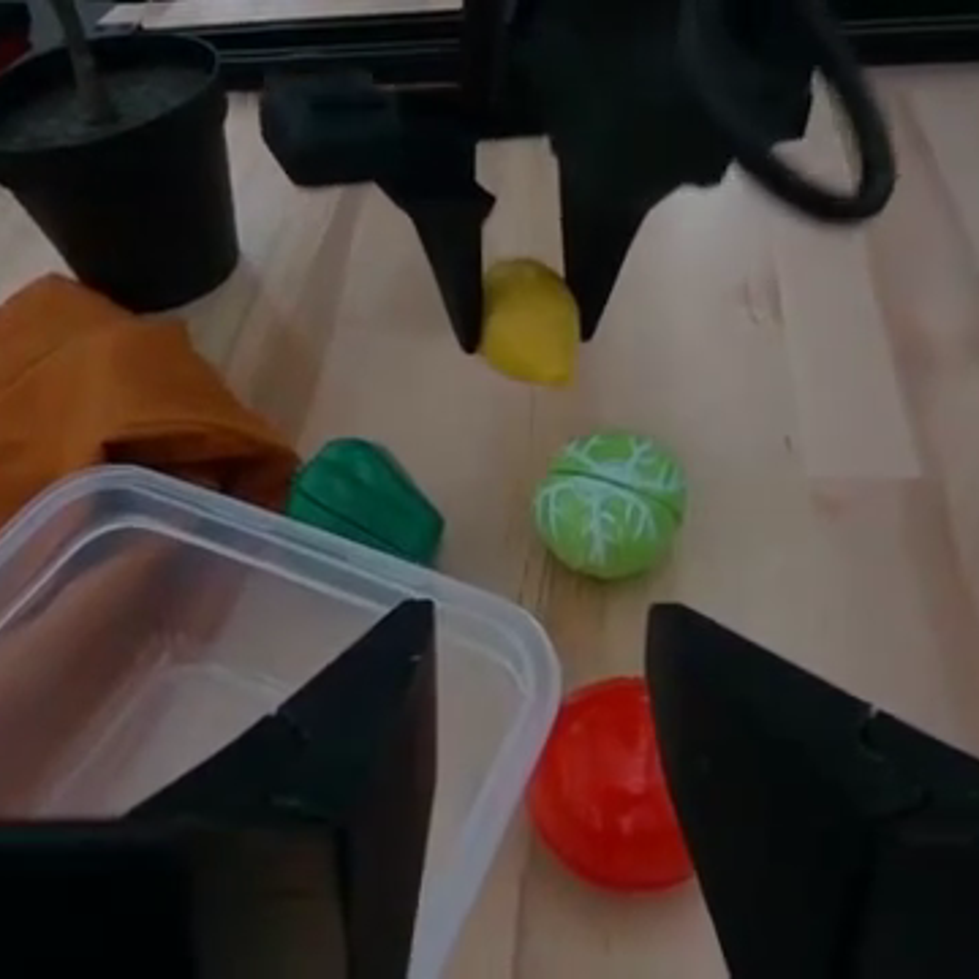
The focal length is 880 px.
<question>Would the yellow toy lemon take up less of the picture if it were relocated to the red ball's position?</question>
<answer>no</answer>
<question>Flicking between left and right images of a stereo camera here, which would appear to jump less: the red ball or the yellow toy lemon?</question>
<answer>the yellow toy lemon</answer>
